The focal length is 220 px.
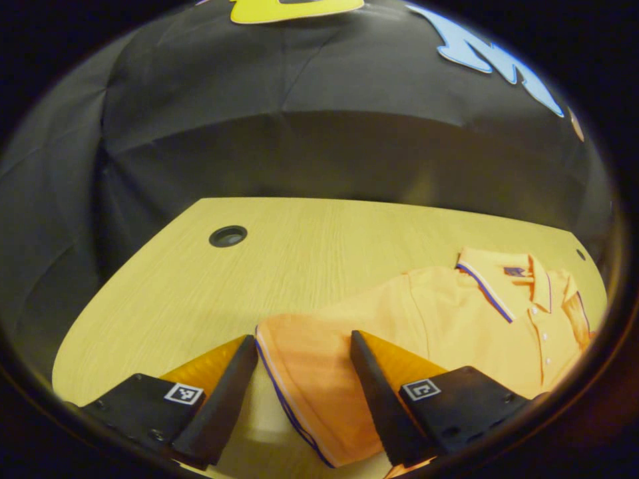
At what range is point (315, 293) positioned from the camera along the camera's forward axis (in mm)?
195

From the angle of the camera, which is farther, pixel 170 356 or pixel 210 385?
pixel 170 356

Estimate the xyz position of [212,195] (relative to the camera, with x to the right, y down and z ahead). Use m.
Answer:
(-0.229, -0.110, 0.410)

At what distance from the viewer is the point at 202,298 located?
18.4 centimetres

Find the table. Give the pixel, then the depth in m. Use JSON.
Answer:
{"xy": [175, 293], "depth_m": 0.185}

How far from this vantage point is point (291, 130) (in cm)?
31.6

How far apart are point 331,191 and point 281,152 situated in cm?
11.8

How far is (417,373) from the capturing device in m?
0.08

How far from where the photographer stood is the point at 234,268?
22.2 centimetres

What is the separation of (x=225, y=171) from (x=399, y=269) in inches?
14.42

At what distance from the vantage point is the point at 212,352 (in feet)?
0.34

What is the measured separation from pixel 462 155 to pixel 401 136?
0.12 m

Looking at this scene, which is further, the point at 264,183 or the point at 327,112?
the point at 264,183

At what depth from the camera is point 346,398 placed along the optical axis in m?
0.10

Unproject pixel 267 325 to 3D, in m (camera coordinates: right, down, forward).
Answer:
(-0.040, 0.077, 0.151)

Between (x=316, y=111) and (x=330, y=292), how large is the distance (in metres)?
0.31

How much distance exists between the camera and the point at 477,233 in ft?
0.90

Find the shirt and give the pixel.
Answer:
(475,320)

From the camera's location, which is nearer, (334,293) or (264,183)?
(334,293)
